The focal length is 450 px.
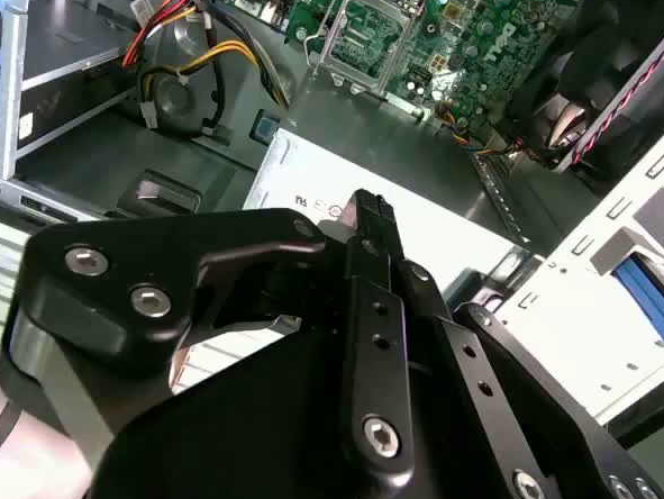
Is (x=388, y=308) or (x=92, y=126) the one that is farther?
(x=92, y=126)

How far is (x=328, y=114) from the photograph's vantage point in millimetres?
243

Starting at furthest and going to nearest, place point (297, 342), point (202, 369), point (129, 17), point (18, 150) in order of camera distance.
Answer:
point (202, 369)
point (129, 17)
point (18, 150)
point (297, 342)

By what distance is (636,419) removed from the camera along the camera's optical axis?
5.559 ft

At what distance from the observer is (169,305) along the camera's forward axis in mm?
73

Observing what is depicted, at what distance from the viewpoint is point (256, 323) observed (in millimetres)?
109

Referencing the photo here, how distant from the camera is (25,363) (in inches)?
2.95

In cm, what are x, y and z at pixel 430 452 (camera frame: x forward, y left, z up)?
(7.3, -1.7, -3.4)

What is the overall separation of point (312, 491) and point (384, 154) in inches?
7.58

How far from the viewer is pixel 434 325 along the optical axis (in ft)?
0.33

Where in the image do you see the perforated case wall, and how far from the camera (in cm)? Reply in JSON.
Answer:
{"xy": [646, 169], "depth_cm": 17.8}

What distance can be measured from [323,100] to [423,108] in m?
0.10

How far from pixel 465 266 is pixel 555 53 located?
136 mm

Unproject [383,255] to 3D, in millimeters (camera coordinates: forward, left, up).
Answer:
(125, -15, -2)

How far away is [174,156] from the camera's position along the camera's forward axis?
1.071ft

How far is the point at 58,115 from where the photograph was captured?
24.3cm

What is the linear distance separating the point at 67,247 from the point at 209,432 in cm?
3.9

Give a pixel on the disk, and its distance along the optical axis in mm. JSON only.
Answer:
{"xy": [657, 301], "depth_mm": 315}

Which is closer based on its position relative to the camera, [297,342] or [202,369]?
[297,342]
